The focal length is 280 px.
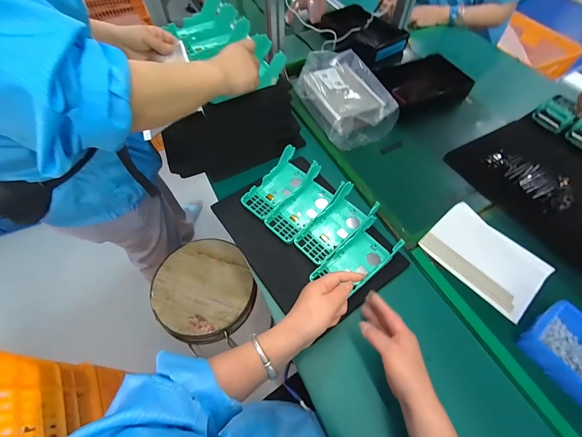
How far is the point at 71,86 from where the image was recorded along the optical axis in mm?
294

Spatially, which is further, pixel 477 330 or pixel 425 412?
pixel 477 330

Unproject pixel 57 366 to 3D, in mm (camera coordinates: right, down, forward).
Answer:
(-496, 315, 602)

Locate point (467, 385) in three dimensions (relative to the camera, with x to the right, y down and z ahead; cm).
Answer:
(33.6, 31.7, 53.9)

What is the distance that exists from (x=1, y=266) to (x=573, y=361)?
6.832ft

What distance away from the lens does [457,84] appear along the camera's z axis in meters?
0.793

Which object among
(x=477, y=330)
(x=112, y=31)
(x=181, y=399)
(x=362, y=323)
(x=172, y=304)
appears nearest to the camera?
(x=181, y=399)

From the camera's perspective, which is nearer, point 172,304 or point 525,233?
point 525,233

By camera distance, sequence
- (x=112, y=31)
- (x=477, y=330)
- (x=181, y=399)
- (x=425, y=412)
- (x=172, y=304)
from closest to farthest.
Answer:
(x=181, y=399)
(x=425, y=412)
(x=477, y=330)
(x=112, y=31)
(x=172, y=304)

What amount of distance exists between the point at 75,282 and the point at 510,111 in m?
2.128

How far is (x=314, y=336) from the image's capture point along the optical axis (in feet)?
1.190

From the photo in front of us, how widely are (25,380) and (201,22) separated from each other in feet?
2.749

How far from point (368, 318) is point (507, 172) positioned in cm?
47.8

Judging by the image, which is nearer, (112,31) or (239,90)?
(239,90)

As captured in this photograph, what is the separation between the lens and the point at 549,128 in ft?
2.397

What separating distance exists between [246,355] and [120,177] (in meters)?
0.443

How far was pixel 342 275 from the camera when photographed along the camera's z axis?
16.29 inches

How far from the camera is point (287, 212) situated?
591 mm

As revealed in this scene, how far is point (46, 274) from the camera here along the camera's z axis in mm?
1495

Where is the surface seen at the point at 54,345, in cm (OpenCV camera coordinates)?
(-118.5, 63.9, 142.0)

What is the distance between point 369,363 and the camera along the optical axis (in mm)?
459

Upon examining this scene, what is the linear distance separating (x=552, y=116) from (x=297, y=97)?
0.652 metres

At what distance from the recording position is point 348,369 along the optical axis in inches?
17.98
